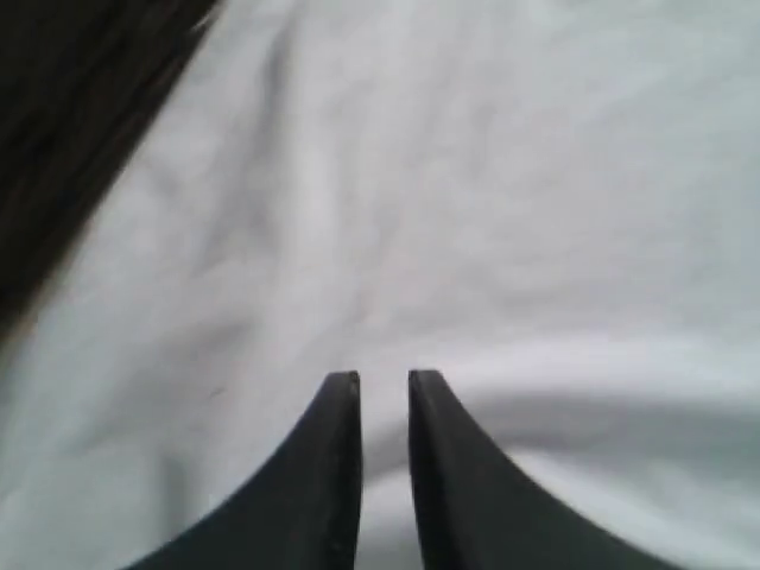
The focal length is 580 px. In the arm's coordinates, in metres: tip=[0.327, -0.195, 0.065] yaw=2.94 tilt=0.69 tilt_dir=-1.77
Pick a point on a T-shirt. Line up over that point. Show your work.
T-shirt: at (500, 195)
Going straight down, the gripper lands at: (381, 433)
Gap right in the picture: about 0.048 m
Gap up in the picture: about 0.091 m
Picture right, in the arm's axes = (cos(yaw), sin(yaw)) = (cos(2.94), sin(2.94)) = (-0.980, 0.200)
Picture up, in the arm's axes = (-sin(yaw), cos(yaw)) = (-0.200, -0.980)
Move = gap right * picture right + gap up * picture up = 0.048 * (-0.980, 0.200) + 0.091 * (-0.200, -0.980) = (-0.065, -0.080) m
Goal = tip + move = (0.327, -0.195) + (-0.065, -0.080) = (0.262, -0.275) m
Length of the move = sqrt((-0.065)^2 + (-0.080)^2) = 0.103 m
Lined up before moving (within 0.02 m)? 0.103 >= 0.02, so no
